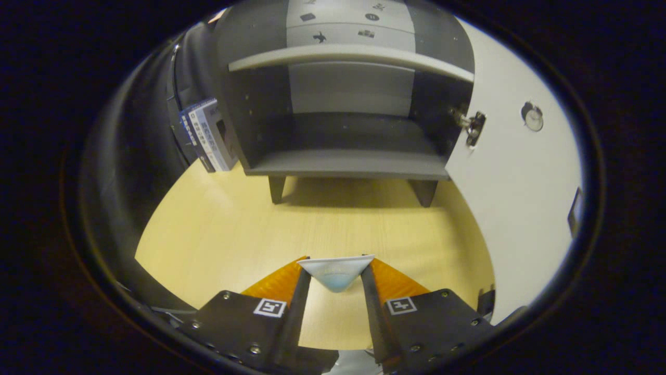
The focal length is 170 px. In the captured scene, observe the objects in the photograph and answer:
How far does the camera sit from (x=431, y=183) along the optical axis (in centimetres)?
31.8

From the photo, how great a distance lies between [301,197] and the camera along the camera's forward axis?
0.373 metres

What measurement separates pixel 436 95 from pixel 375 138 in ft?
0.610

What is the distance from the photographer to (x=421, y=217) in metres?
0.331

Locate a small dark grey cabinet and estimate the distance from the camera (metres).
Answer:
(348, 130), 0.352 metres

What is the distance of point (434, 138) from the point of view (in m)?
0.309

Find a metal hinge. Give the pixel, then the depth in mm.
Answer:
(471, 125), 168 mm

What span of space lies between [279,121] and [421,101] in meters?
0.353

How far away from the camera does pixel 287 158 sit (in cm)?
28.2

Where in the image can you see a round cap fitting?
(532,116)

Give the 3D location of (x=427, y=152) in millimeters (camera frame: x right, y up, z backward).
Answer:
(182, 97, -300)

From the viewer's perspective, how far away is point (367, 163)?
0.907 ft

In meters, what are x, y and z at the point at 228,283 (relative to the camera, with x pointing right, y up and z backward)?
(-0.201, -0.189, -0.226)

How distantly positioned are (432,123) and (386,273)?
14.23 inches

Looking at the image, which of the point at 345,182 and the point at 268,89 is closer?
the point at 268,89

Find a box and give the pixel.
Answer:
(205, 133)

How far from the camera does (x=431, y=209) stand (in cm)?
34.5

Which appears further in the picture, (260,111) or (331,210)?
(331,210)

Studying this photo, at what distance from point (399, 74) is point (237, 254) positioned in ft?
2.070

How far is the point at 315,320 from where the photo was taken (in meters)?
0.193
